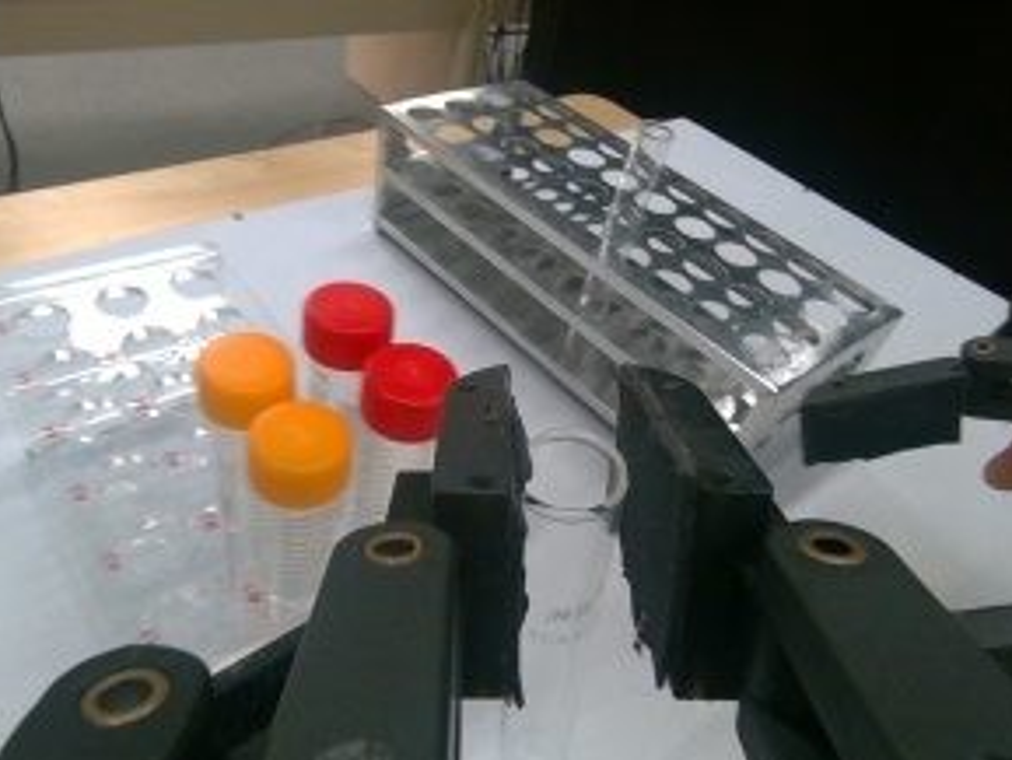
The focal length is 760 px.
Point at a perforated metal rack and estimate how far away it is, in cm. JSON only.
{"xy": [705, 302], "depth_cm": 29.8}
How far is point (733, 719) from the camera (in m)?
0.254
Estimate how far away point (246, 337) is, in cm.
16.6
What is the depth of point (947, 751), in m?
0.048
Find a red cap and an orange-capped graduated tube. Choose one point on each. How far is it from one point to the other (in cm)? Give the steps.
Red cap: pixel (407, 376), depth ≈ 15.9 cm
Orange-capped graduated tube: pixel (299, 429), depth ≈ 15.1 cm
Difference in the image plane ≈ 2.3 cm
Depth difference = 15.9 - 15.1 = 0.8 cm
Distance = sqrt(difference in the image plane^2 + depth difference^2) = sqrt(2.3^2 + 0.8^2) = 2.4 cm
